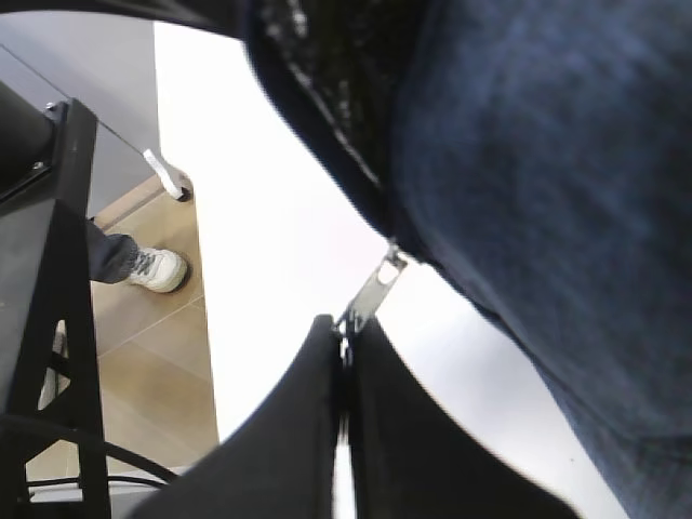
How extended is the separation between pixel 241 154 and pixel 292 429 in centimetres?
28.0

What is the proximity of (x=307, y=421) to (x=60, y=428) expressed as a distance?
0.336 meters

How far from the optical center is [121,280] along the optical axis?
5.507 ft

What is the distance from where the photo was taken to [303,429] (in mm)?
74

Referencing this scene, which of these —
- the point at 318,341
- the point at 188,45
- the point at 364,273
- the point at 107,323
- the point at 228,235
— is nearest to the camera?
the point at 318,341

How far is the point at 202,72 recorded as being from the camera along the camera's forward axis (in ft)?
1.382

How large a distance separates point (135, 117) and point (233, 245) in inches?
66.34

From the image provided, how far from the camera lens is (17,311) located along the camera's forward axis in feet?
1.112

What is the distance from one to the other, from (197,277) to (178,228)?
26.4 cm

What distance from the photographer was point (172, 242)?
5.788 ft

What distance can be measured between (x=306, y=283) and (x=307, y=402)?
0.562 feet

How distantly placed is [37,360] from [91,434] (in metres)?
0.068

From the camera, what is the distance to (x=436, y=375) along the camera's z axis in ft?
0.647

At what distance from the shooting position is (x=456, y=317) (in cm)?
20.4

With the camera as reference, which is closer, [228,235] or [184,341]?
[228,235]

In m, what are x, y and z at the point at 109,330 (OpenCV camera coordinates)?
(-0.761, 0.289, 1.701)

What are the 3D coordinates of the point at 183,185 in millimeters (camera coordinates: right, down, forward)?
(-602, -198, 1936)

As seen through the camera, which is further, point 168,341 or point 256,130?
point 168,341

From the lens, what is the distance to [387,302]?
22.4cm

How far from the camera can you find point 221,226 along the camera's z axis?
0.308 metres

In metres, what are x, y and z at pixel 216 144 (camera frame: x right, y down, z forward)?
(-0.089, -0.064, 0.357)

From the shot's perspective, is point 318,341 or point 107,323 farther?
point 107,323

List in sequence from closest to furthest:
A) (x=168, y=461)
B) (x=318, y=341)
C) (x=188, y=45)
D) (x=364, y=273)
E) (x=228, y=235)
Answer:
(x=318, y=341) < (x=364, y=273) < (x=228, y=235) < (x=188, y=45) < (x=168, y=461)
